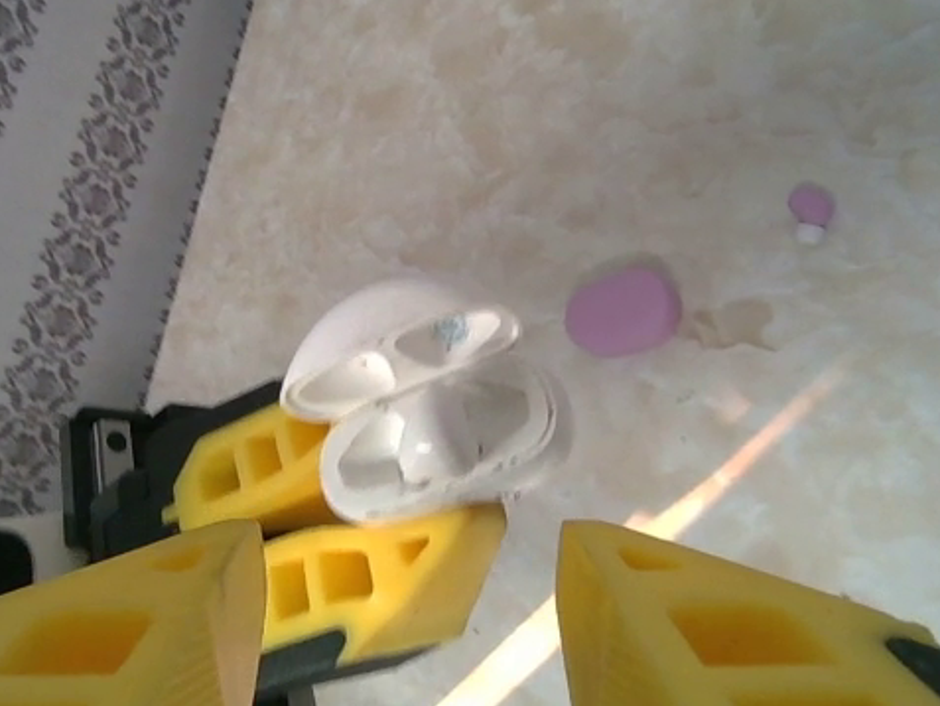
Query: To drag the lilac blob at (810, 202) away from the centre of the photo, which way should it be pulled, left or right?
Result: right
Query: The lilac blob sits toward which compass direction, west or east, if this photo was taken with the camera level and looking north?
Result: east
